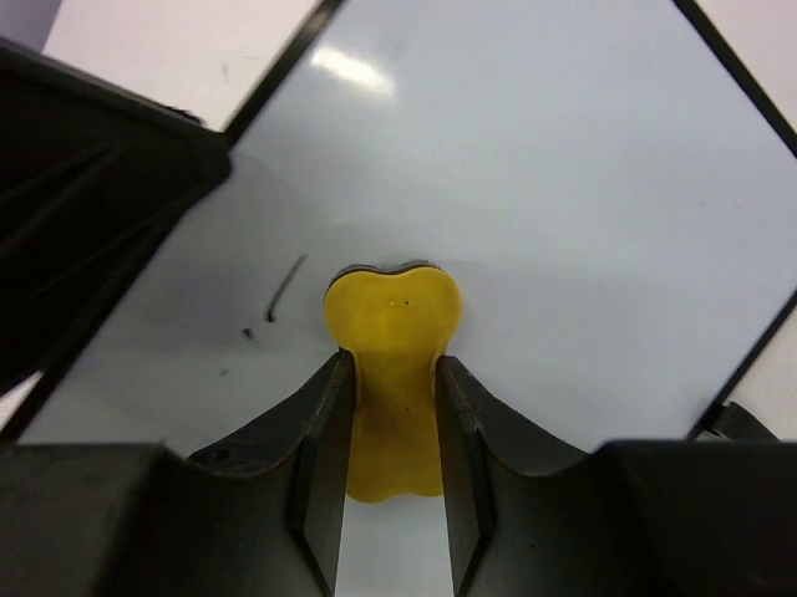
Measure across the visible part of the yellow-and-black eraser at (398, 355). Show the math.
Actual span ≈ 6.8 cm
Opposite edges: (390, 273), (412, 494)
Span in pixels = √((412 − 390)² + (494 − 273)²) = 222 px
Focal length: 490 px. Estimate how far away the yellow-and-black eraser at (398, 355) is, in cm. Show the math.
Depth = focal length × actual span ÷ span in pixels = 490 × 6.8 ÷ 222 = 15.0 cm
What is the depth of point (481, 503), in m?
0.06
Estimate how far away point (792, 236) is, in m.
0.20
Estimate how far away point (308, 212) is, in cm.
15.2
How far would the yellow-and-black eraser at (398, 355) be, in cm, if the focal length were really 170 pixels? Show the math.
Depth = focal length × actual span ÷ span in pixels = 170 × 6.8 ÷ 222 = 5.2 cm
